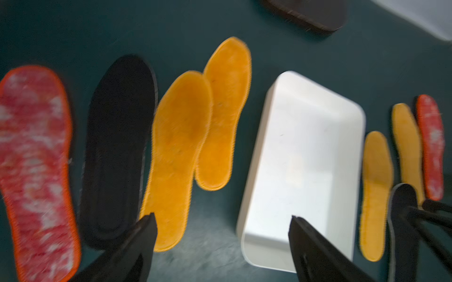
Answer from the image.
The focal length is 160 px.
I want to know the distance between the gripper fingertips and the black insole located at (123,105).
20.8 cm

Determine the lateral and vertical displacement of the end effector required to align it with the orange plush insole located at (228,67) in the end effector's frame.
0.7 cm right, 6.6 cm up

Fingertip proximity: the orange-yellow insole located at (377,162) or the red speckled insole located at (36,160)?
the red speckled insole

Quick check: fingertips to the orange plush insole located at (228,67), along the approach axis, how far?
22.7 cm

